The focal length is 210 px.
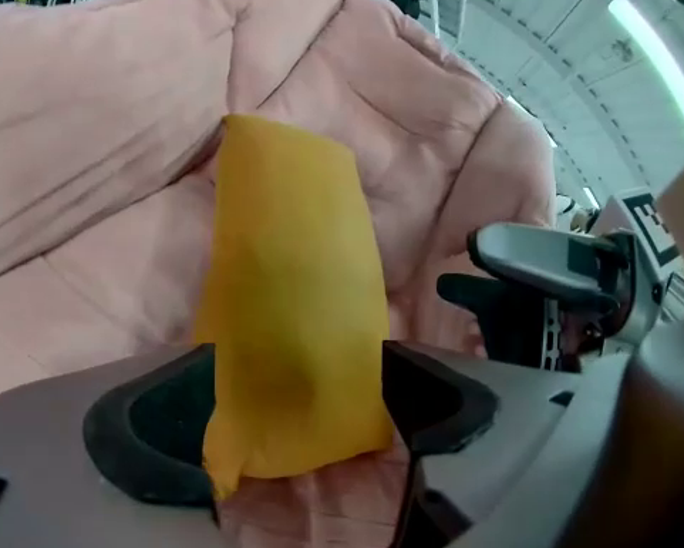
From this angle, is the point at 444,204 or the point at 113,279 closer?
the point at 113,279

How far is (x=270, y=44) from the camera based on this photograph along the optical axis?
0.18m

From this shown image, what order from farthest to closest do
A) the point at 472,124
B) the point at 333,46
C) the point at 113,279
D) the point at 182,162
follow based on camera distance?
1. the point at 472,124
2. the point at 333,46
3. the point at 182,162
4. the point at 113,279

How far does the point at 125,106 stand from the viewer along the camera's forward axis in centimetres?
7.6

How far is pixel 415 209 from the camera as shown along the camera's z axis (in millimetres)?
332

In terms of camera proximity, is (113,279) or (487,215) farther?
(487,215)

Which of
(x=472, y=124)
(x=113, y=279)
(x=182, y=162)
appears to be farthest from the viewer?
(x=472, y=124)

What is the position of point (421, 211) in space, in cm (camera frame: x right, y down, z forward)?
(13.1, -9.7, 33.4)

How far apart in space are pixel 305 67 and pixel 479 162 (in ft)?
1.12

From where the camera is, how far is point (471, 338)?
0.714ft

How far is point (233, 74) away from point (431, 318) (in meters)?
0.40

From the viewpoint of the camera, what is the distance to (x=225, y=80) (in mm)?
167

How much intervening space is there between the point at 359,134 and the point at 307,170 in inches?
7.52

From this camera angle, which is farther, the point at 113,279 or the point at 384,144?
the point at 384,144

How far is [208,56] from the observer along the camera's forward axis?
0.13 metres

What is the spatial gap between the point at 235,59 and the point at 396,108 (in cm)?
26.7

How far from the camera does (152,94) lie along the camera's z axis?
92mm

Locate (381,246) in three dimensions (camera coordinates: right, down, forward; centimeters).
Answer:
(6.0, -3.9, 32.1)

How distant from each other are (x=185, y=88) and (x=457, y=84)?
1.416 feet

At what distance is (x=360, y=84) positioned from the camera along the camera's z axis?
0.28 meters

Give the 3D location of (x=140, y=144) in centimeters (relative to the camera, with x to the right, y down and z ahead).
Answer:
(-15.8, -10.0, 10.4)

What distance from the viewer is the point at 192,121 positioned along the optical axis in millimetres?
148

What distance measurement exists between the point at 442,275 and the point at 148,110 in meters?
0.30
